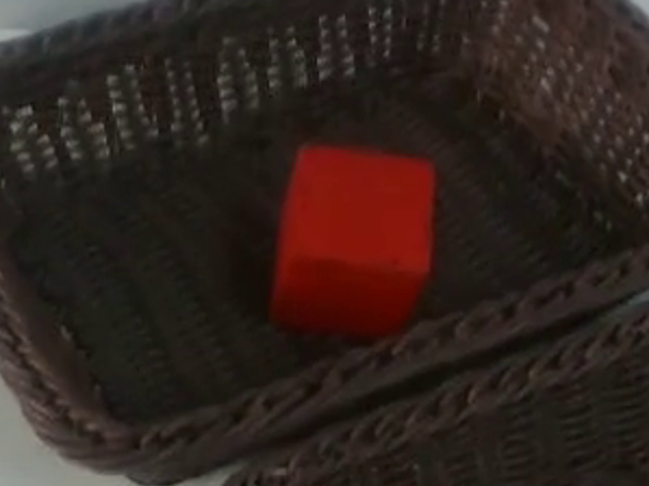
the red cube grip opening: 52 millimeters
